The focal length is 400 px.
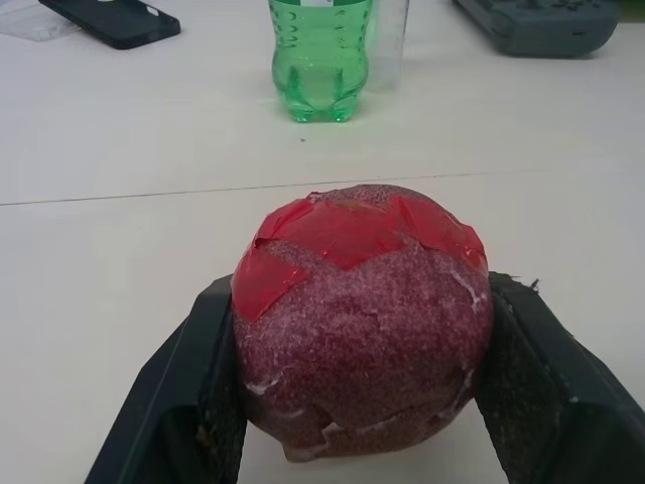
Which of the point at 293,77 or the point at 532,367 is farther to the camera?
the point at 293,77

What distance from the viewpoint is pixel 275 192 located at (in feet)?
0.667

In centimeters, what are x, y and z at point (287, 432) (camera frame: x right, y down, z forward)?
(-0.6, 3.4, 7.1)

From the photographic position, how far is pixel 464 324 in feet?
0.219

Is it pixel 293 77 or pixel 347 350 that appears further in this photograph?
pixel 293 77

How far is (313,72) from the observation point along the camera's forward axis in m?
0.235

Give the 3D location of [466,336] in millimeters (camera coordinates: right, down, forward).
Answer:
(24, 16, 67)

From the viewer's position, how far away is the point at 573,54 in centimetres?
32.8

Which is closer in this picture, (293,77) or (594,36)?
(293,77)

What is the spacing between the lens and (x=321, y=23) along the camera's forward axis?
21.5 centimetres

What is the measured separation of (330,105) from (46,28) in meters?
0.295

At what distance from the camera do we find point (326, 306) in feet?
0.210

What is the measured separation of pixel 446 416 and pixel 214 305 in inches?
1.92

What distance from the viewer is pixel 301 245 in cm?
7.2

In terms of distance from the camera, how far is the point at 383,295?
0.065 m

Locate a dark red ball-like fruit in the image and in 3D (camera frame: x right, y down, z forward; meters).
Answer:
(360, 318), at (0.006, 0.012, 0.063)
